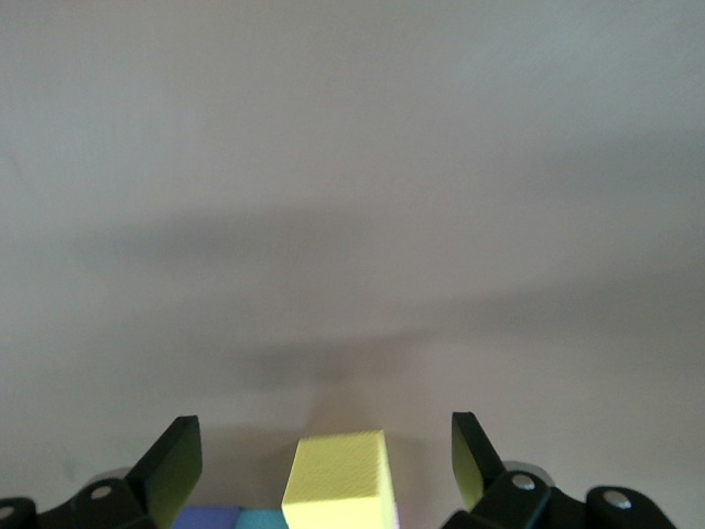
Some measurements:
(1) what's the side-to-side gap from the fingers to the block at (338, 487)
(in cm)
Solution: right: 0.2
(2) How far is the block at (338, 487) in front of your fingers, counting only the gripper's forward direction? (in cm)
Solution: 6.6
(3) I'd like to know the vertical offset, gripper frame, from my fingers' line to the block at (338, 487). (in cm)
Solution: down: 7.3
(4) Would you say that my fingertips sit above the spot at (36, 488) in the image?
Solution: yes
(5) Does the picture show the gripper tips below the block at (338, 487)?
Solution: no
